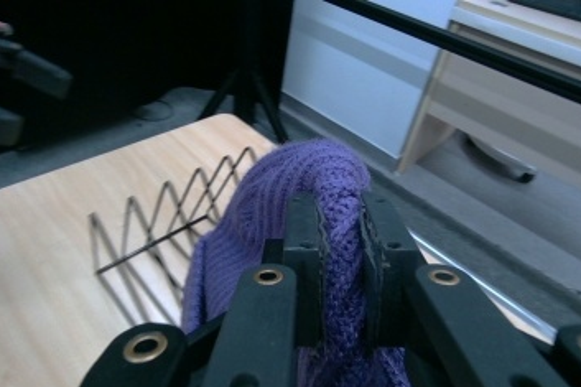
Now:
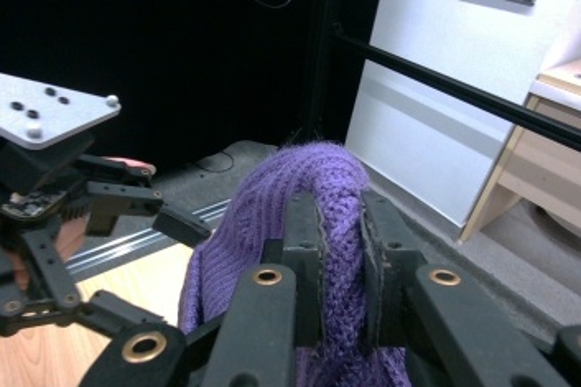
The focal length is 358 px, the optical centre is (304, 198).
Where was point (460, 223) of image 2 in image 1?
[395, 155]
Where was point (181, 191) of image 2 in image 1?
[118, 141]
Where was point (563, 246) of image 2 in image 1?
[488, 172]
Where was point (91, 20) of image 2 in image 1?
out of view
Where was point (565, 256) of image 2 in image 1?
[489, 180]
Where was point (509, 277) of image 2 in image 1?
[440, 201]
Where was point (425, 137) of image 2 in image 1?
[360, 73]
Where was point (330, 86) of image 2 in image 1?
[262, 22]
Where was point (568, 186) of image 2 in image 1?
[486, 110]
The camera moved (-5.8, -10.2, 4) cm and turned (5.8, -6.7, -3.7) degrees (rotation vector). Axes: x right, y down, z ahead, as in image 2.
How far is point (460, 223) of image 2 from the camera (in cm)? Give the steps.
Match in image 1: (395, 155)
Lens distortion: small
Corrected for the turn = (395, 155) rotated by (-5.8, 6.7, 3.7) degrees = (442, 198)
Parallax in y = 198 - 223 = -25 px
Pixels from centre = 198 - 198 = 0 px
Depth = (focal length * move down - pixels from centre * move ahead) / parallax = (358 * (-10.2) - 0 * 4) / (-25) = (-3651.6 - 0) / (-25) = -3651.6 / (-25) = 146.1 cm
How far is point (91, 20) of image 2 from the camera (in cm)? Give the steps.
Match in image 1: out of view, so can't triangulate
Estimated depth ~ 114.9 cm
